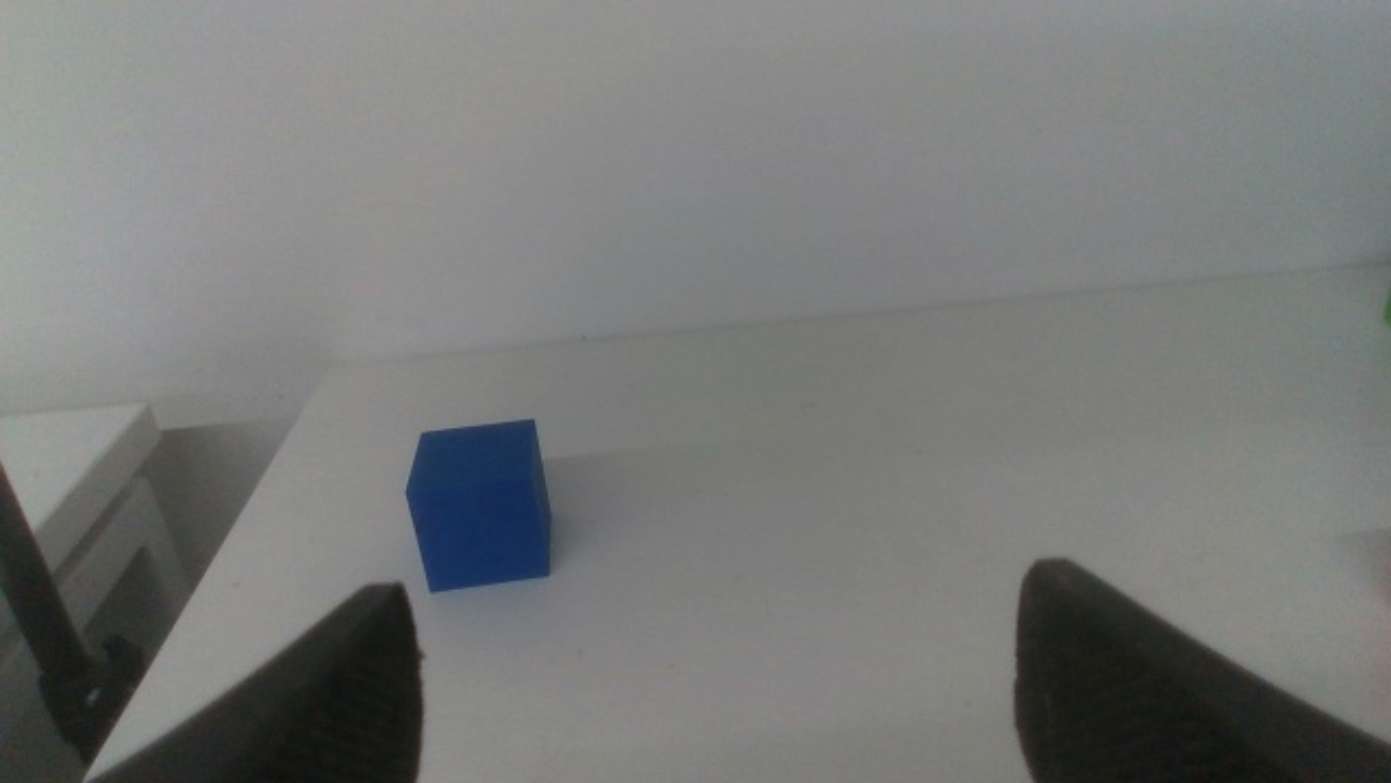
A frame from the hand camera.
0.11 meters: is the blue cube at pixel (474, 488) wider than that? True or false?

False

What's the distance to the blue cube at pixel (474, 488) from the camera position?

Roughly 39.5 centimeters

